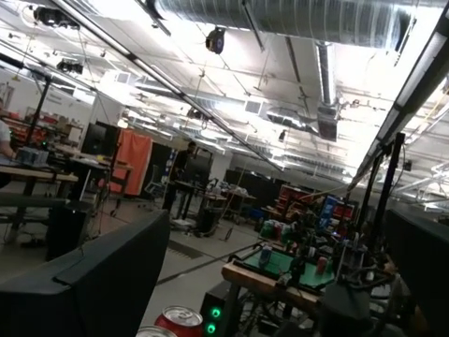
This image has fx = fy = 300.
how should the end effector move to reach the red-and-silver can at pixel (181,319), relative to itself
I need it in cm. Answer: Left: 10.3cm, down: 25.7cm, forward: 20.2cm.
